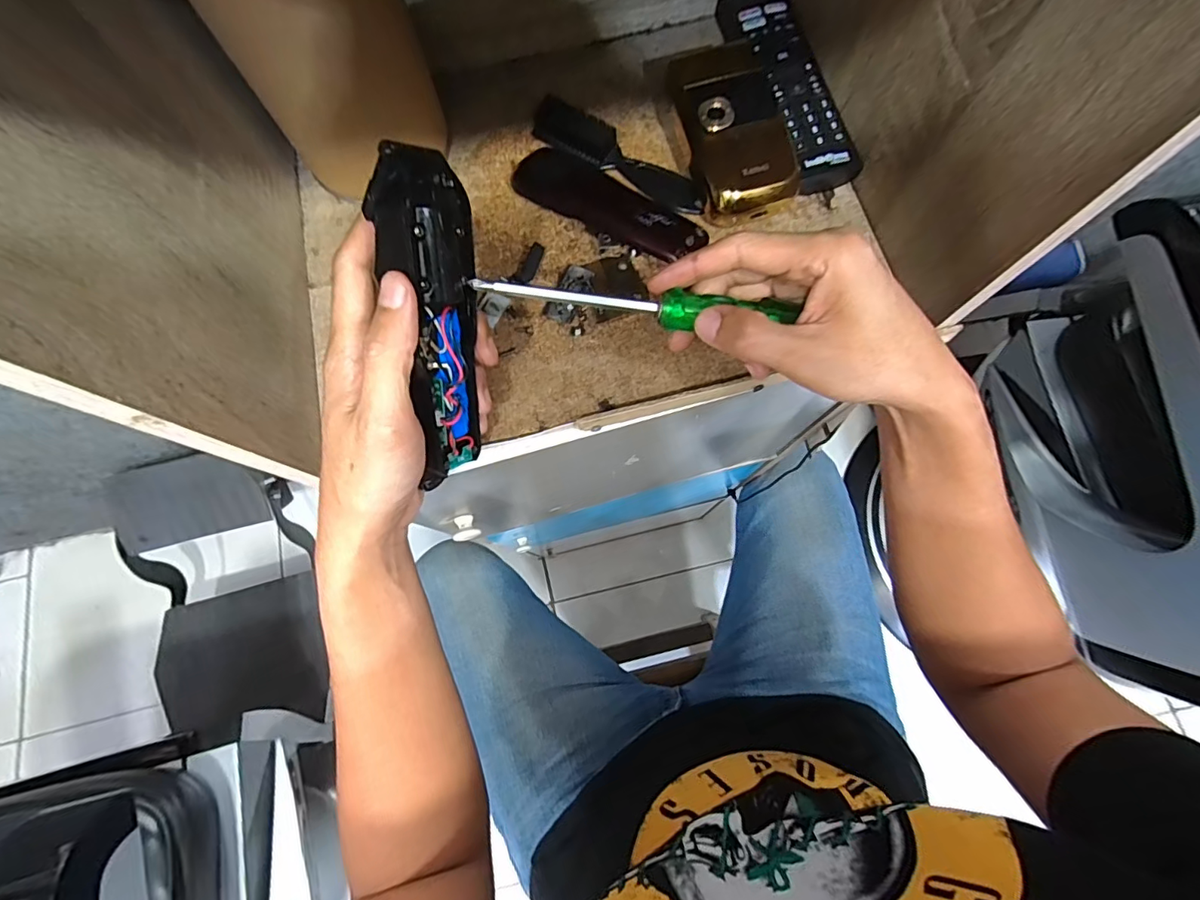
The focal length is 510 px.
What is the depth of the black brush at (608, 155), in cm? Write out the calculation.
Edges: (534, 111), (705, 200)
Actual span across the line of sight ≈ 13.6 cm
Span in the image = √((705 − 534)² + (200 − 111)²) = 193 px
Distance from the camera = focal length × actual span ÷ span in the image = 510 × 13.6 ÷ 193 = 35.9 cm
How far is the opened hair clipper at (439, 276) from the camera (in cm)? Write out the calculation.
Edges: (397, 141), (466, 464)
Actual span across the line of sight ≈ 17.1 cm
Span in the image = √((466 − 397)² + (464 − 141)²) = 330 px
Distance from the camera = focal length × actual span ÷ span in the image = 510 × 17.1 ÷ 330 = 26.4 cm
